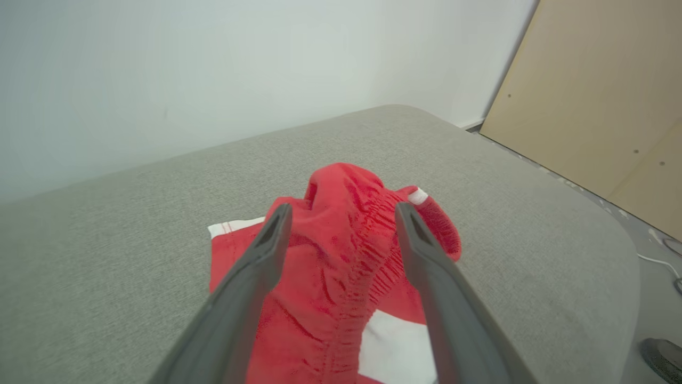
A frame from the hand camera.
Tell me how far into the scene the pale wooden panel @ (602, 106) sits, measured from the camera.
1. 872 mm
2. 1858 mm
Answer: 1
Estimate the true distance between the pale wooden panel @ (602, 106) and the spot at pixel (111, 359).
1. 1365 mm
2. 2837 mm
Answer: 1
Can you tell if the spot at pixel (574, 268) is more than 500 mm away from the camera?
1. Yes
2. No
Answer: 2
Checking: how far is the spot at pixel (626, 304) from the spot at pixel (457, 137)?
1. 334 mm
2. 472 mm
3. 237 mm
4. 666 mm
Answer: 1
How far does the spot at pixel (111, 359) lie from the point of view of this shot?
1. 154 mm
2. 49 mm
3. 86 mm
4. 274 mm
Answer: 1
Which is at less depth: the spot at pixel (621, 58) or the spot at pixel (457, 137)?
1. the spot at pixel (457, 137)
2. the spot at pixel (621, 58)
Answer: 1
